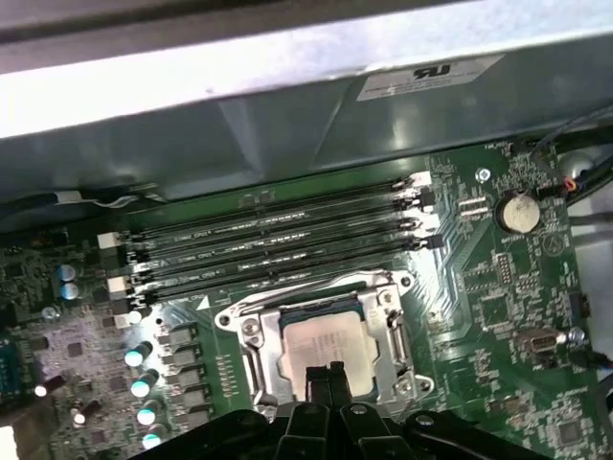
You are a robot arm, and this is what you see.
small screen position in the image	not in view
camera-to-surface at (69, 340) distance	18.5 cm
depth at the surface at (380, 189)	19.3 cm
